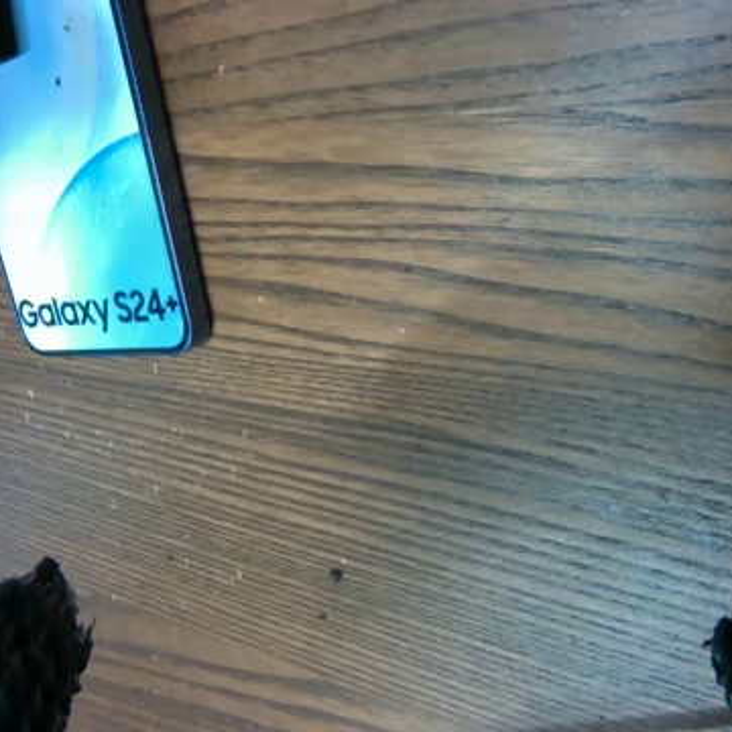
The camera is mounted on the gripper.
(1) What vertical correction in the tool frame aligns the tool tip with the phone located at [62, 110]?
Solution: up 60 mm
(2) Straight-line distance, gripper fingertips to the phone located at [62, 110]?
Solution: 158 mm
